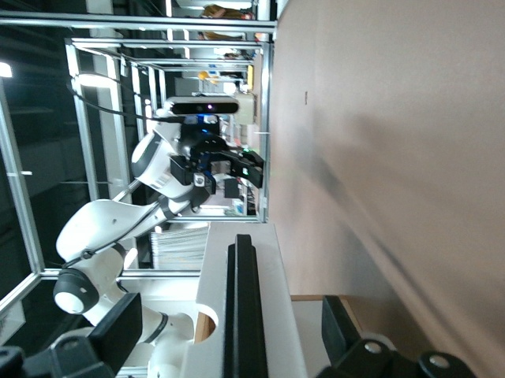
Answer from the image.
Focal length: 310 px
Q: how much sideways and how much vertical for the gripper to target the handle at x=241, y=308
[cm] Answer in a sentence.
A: That's 0.3 centimeters to the right and 1.7 centimeters down.
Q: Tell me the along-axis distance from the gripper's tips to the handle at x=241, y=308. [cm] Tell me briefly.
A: Estimated 2.4 centimeters.
